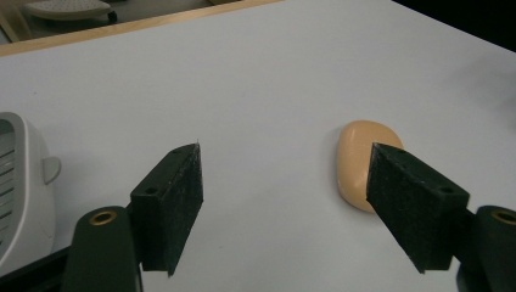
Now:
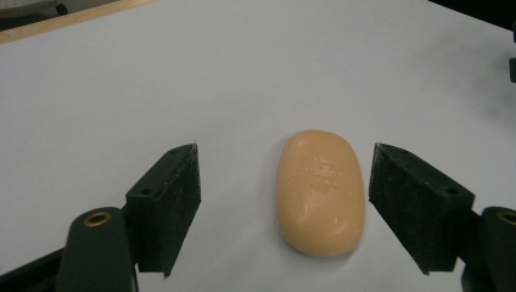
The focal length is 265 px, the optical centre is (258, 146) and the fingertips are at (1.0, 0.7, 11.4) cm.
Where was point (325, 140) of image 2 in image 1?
[375, 130]
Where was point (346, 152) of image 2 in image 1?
[393, 139]
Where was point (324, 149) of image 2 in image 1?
[373, 137]
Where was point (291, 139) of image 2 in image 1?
[346, 127]
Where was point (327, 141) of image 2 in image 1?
[377, 131]
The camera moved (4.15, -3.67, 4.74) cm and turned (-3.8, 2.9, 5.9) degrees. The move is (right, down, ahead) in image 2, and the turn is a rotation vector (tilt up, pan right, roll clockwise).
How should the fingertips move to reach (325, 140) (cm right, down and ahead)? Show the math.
Match in image 1: (375, 130)
Lens distortion: small
Corrected for the turn = (375, 130) rotated by (3.8, -2.9, -5.9) degrees = (357, 102)
Shift in y = 102 − 140 = -38 px
Pixels from centre = 102 − 146 = -44 px
Depth = (focal length × move down − pixels from centre × move ahead) / shift = (265 × (-3.67) − (-44) × 4.74) / (-38) = (-972.55 − (-208.56)) / (-38) = -763.99 / (-38) = 20.1 cm
Right of the camera = (x − centre x) × depth / focal length = (325 − 258) × 20.1 / 265 = 5.1 cm
Down from the camera = (y − centre y) × depth / focal length = (140 − 146) × 20.1 / 265 = -0.5 cm
Offset = (right, down, depth) − fingertips = (5.1, -0.5, 20.1) − (1.0, 0.7, 11.4) = (4.1, -1.2, 8.7) cm
Between the fingers? no
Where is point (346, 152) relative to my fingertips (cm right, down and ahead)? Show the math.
Match in image 1: (393, 139)
Lens distortion: small
Corrected for the turn = (393, 139) rotated by (3.8, -2.9, -5.9) degrees = (375, 109)
Shift in y = 109 − 152 = -43 px
Pixels from centre = 109 − 146 = -37 px
Depth = (focal length × move down − pixels from centre × move ahead) / shift = (265 × (-3.67) − (-37) × 4.74) / (-43) = (-972.55 − (-175.38)) / (-43) = -797.17 / (-43) = 18.5 cm
Right of the camera = (x − centre x) × depth / focal length = (346 − 258) × 18.5 / 265 = 6.1 cm
Down from the camera = (y − centre y) × depth / focal length = (152 − 146) × 18.5 / 265 = 0.4 cm
Offset = (right, down, depth) − fingertips = (6.1, 0.4, 18.5) − (1.0, 0.7, 11.4) = (5.1, -0.3, 7.1) cm
Between the fingers? no
